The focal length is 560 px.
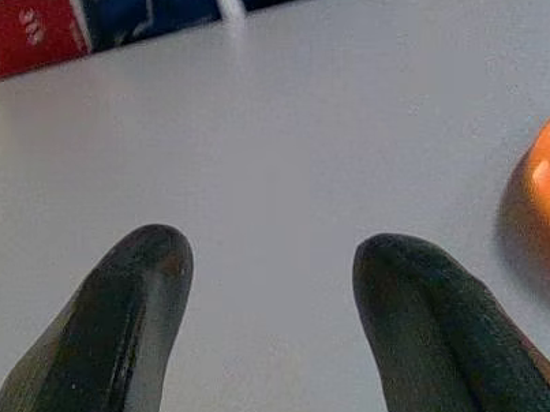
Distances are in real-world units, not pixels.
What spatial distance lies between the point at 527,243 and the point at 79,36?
26.45 inches

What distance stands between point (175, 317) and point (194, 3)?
67.2 centimetres

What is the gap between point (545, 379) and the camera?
0.214 ft

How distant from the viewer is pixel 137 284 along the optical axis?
7.3 centimetres

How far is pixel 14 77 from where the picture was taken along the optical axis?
749mm

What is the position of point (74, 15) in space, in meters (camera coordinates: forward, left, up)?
(0.723, 0.269, 0.256)

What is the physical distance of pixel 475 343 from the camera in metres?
0.068

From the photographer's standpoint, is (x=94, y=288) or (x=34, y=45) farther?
(x=34, y=45)

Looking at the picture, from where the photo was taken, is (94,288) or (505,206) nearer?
(94,288)

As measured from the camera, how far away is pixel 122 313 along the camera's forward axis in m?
0.068

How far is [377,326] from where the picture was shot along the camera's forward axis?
3.77 inches

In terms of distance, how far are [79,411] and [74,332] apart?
1.1 cm

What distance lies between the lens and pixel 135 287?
73 millimetres

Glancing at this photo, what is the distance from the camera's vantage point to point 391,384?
0.301 ft

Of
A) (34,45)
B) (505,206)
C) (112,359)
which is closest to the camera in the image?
(112,359)

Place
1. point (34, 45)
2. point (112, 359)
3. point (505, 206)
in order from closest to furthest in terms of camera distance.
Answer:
point (112, 359) < point (505, 206) < point (34, 45)

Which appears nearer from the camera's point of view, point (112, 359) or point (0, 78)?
point (112, 359)

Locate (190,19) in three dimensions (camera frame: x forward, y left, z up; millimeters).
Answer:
(721, 111, 245)

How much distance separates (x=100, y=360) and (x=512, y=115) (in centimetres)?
31.2

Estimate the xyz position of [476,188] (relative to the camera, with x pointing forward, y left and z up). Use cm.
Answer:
(26.9, -9.4, 0.8)

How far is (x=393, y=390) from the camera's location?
9.0cm

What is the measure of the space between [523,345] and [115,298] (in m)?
0.051

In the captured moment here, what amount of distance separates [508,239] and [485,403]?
18.6 centimetres
